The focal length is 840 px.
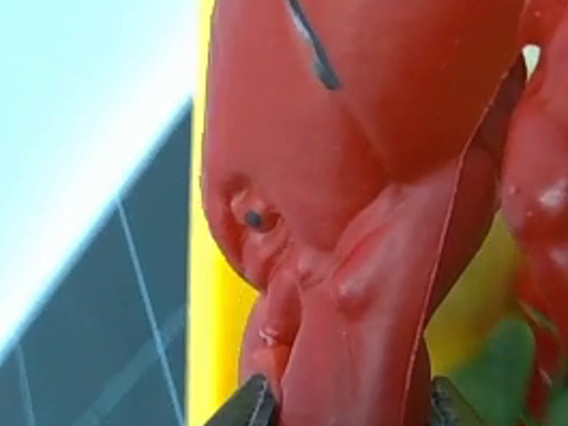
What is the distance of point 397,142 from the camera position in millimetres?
98

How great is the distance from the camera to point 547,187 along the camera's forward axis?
95mm

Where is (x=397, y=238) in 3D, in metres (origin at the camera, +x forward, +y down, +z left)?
(0.101, 0.003, -0.014)

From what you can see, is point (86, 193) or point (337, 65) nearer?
point (337, 65)

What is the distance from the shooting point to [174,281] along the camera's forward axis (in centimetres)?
35.4

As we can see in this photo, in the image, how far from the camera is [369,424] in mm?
104

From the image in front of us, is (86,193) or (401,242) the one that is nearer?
(401,242)

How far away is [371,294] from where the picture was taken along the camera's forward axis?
0.102 m

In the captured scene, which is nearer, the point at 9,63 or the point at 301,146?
the point at 301,146

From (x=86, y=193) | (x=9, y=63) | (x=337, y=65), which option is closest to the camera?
(x=337, y=65)

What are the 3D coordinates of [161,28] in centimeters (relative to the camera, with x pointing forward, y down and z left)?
(36.9, -7.7, 5.0)

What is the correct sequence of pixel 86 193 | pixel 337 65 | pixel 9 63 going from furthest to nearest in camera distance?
pixel 86 193 > pixel 9 63 > pixel 337 65

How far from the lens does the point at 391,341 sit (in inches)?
4.03

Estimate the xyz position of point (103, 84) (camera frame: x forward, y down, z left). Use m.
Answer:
(0.381, -0.055, 0.077)

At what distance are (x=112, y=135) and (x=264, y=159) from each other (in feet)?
0.991

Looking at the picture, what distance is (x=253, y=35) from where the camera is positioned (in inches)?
4.10

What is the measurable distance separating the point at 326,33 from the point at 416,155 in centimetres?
1.7

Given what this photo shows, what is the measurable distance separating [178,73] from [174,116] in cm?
1.9

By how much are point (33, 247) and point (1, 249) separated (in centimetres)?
1.5

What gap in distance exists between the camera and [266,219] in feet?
0.369

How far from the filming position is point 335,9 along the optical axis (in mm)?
96
